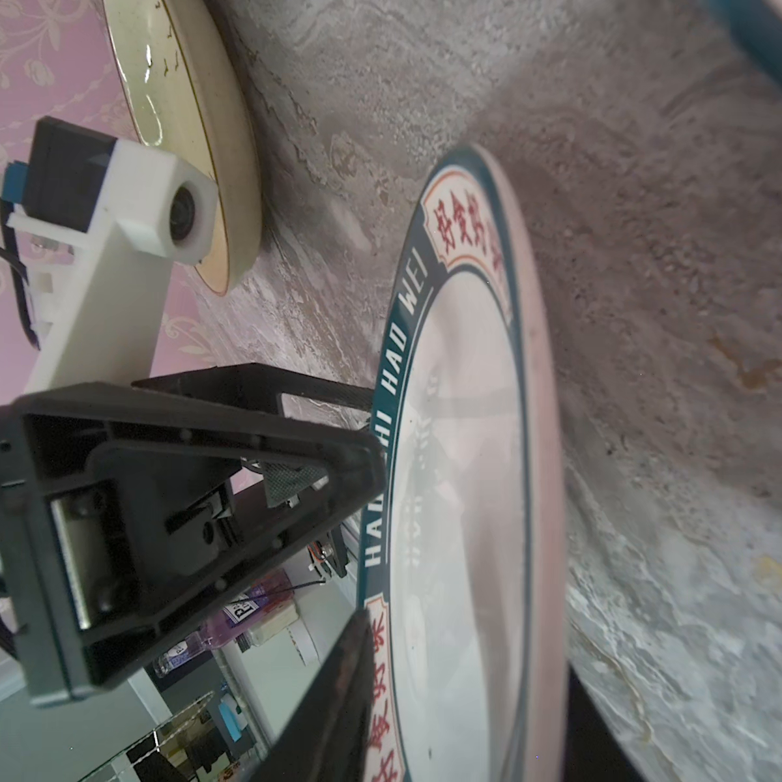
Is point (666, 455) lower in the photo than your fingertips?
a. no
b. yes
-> a.
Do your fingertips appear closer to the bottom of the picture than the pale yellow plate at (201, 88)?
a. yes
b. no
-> a.
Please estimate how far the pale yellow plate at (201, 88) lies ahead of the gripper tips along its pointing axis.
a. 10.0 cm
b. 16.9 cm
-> b.
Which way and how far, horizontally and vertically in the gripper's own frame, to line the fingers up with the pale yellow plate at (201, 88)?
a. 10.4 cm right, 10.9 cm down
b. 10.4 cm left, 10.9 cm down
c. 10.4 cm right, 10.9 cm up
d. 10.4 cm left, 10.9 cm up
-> d.
